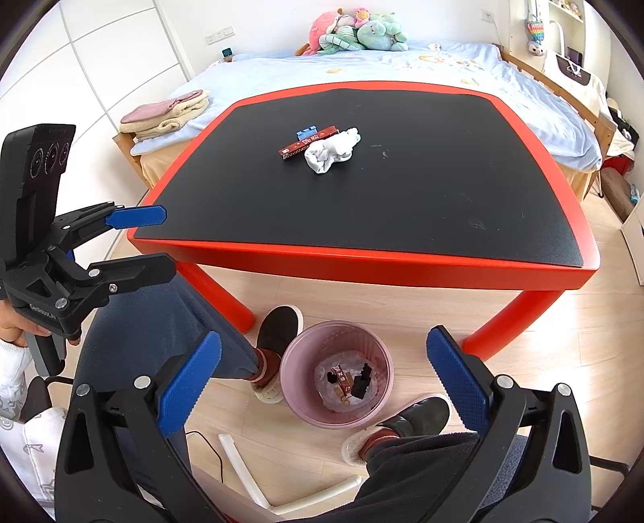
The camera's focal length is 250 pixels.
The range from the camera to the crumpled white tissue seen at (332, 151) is 27.9 cm.
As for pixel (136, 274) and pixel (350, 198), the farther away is pixel (350, 198).
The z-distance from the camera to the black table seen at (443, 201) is 24.1 cm.
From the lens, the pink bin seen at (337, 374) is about 57.6 cm away.
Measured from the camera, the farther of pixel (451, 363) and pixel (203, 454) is pixel (203, 454).
